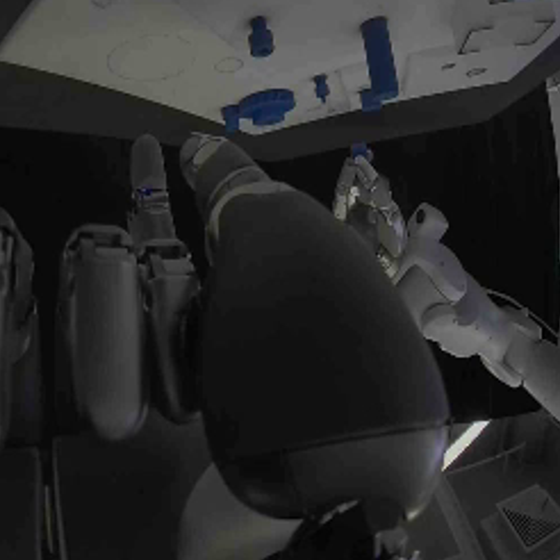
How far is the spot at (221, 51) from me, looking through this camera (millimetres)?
183 millimetres

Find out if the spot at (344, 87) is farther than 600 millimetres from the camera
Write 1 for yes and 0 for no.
0

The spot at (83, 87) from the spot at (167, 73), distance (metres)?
0.072 metres

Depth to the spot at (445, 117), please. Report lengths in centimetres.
54.2 centimetres

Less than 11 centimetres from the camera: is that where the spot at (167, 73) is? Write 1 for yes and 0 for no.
0

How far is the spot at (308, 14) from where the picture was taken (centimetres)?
13.5 centimetres

